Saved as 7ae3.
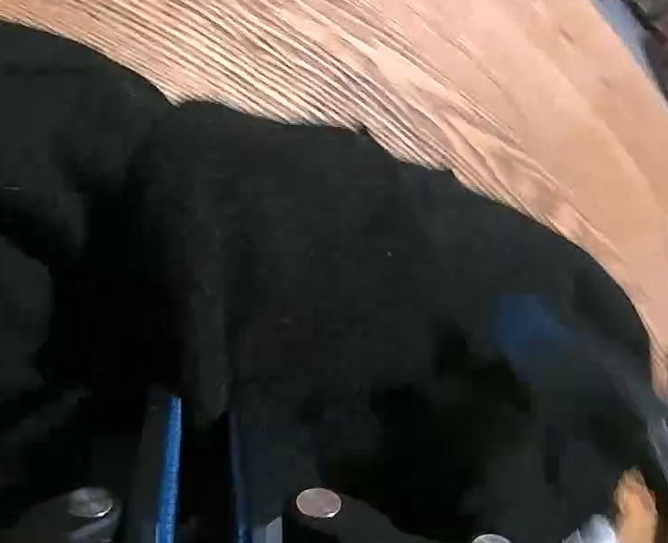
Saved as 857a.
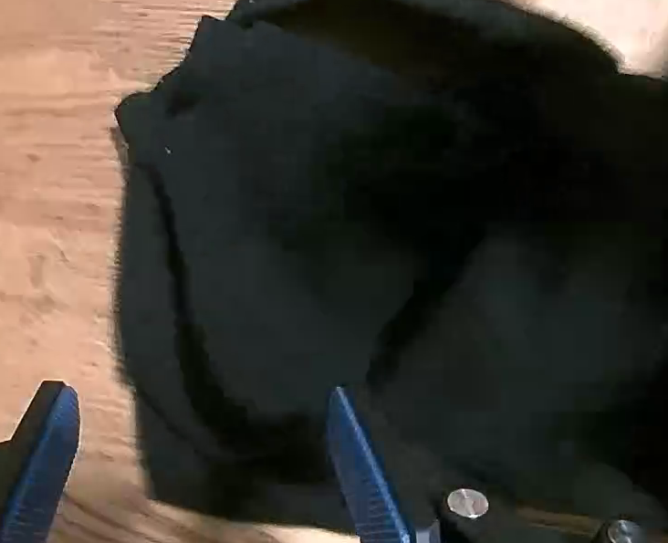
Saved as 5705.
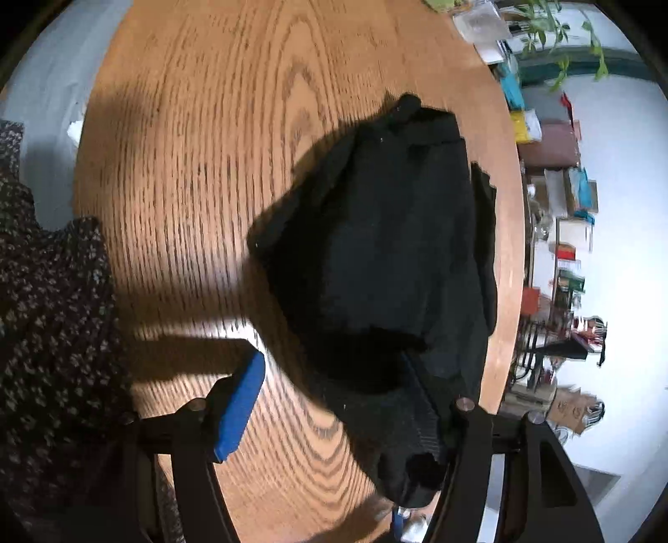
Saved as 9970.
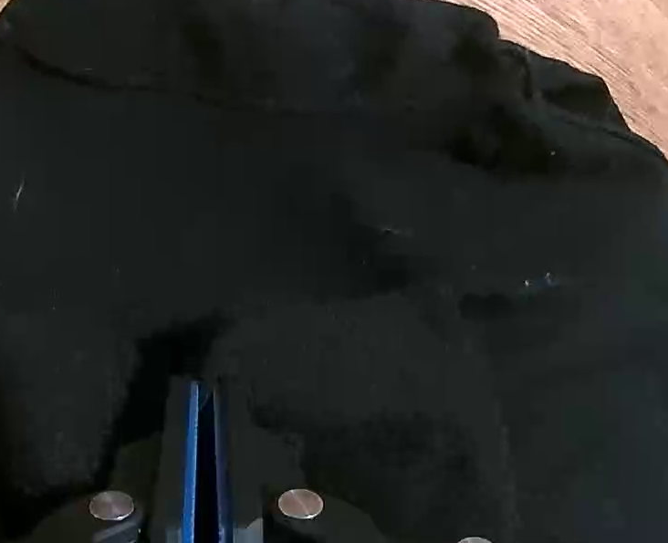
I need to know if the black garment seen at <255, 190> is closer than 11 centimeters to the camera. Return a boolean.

false

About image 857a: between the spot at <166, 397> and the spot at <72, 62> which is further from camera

the spot at <72, 62>

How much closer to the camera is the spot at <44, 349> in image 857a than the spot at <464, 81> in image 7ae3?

13.1 centimeters

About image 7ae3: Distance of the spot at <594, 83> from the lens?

roughly 50.8 centimeters

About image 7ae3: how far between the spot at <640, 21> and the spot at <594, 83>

roughly 252.4 centimeters

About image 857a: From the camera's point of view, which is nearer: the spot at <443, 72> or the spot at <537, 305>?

the spot at <537, 305>

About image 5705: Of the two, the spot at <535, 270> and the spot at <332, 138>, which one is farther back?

the spot at <535, 270>

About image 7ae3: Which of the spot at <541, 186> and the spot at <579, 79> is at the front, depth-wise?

the spot at <541, 186>

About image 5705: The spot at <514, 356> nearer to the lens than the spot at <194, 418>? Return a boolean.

false

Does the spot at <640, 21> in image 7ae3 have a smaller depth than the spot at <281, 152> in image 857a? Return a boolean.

false

